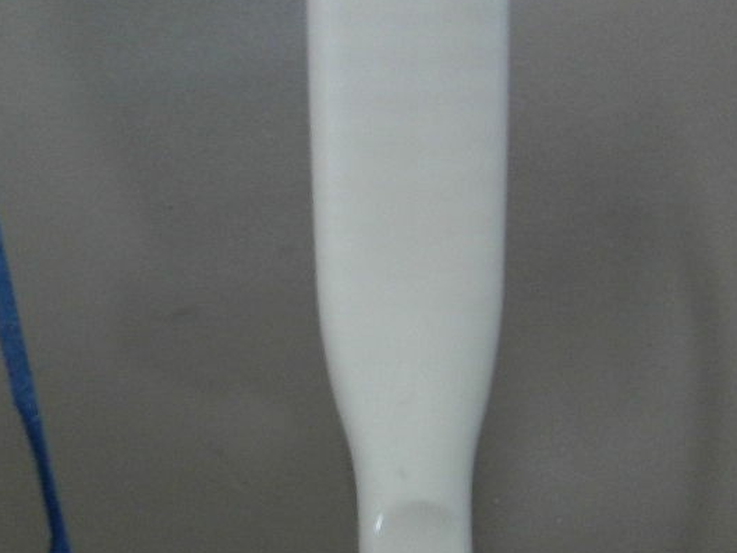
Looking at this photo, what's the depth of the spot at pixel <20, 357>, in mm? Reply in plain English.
The camera is 255 mm from the spot at pixel <20, 357>.
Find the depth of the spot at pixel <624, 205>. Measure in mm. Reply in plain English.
Approximately 248 mm.
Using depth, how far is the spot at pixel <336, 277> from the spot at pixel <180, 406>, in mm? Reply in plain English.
roughly 154 mm
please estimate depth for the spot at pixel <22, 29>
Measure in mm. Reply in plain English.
Somewhere near 248 mm.
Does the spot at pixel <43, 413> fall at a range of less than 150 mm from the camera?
No.
